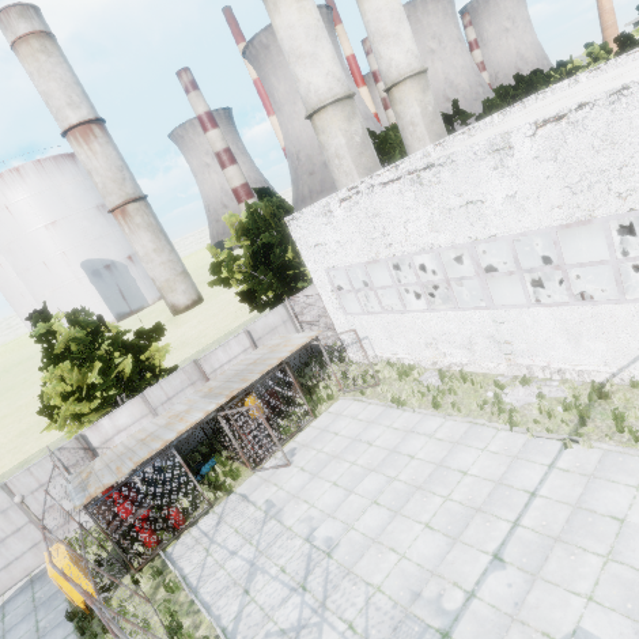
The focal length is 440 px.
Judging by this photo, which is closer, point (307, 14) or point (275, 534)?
point (275, 534)

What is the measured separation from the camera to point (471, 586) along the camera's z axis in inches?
355

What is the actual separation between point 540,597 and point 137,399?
57.3ft

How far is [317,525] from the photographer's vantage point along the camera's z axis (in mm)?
12872

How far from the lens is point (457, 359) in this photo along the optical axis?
17.0 meters

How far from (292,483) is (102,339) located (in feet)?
39.7

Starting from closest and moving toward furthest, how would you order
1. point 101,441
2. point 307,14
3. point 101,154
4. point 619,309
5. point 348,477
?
point 619,309
point 348,477
point 101,441
point 307,14
point 101,154

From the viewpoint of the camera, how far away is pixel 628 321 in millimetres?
11408

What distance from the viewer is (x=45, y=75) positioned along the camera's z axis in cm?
5789

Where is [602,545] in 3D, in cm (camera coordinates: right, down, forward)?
(587, 469, 854)

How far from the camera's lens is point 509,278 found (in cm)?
1916

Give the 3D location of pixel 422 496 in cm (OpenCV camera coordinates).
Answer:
(291, 503, 1201)

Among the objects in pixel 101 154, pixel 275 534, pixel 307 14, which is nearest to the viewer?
pixel 275 534

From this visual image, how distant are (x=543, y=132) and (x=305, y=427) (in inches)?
539

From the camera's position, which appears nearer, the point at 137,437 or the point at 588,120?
the point at 588,120

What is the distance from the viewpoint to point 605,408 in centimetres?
1188

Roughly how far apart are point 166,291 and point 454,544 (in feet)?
205

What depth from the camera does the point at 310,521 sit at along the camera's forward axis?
13.2 m

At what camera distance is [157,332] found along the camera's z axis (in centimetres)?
2290

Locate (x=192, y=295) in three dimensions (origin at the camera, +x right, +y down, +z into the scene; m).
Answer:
(-19.13, -3.50, 67.35)

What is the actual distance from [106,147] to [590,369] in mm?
65640

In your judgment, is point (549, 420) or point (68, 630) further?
point (68, 630)

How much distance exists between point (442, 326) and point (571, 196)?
22.7 ft
